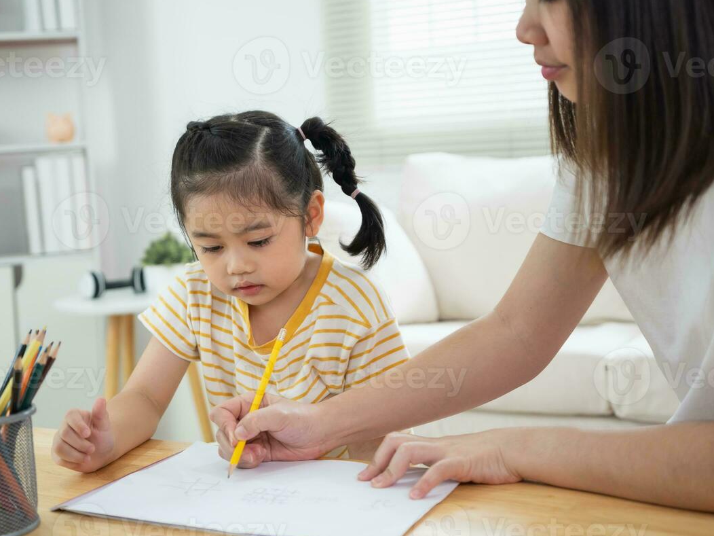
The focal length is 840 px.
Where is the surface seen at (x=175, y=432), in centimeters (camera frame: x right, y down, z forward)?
(-67, 60, 306)

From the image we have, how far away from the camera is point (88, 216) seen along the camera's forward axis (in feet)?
9.65

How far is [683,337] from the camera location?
88 centimetres

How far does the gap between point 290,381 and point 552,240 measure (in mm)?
440

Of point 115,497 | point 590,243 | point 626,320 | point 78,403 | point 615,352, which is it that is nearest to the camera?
point 115,497

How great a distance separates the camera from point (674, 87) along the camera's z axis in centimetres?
73

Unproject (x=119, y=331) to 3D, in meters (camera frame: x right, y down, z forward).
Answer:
(-0.77, 0.20, 2.68)

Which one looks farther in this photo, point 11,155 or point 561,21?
point 11,155

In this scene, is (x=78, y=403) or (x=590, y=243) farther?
(x=78, y=403)

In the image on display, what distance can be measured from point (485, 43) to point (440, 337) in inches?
47.1

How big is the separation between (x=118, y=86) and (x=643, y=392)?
2.25 metres

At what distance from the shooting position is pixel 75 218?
2914 millimetres

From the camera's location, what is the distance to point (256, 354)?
1169 mm

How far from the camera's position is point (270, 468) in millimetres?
849

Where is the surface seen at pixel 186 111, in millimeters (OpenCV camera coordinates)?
(-655, -602, 3187)

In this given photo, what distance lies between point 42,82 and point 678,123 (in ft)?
9.34

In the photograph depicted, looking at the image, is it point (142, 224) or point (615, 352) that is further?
point (142, 224)

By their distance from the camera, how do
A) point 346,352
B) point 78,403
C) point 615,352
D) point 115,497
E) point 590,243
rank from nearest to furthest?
point 115,497 → point 590,243 → point 346,352 → point 615,352 → point 78,403

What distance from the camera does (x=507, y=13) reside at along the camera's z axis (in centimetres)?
290

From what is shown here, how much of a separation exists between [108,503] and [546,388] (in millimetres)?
1531

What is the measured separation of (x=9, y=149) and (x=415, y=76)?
1.46m

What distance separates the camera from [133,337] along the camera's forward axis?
2.67 m

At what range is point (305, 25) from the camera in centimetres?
320
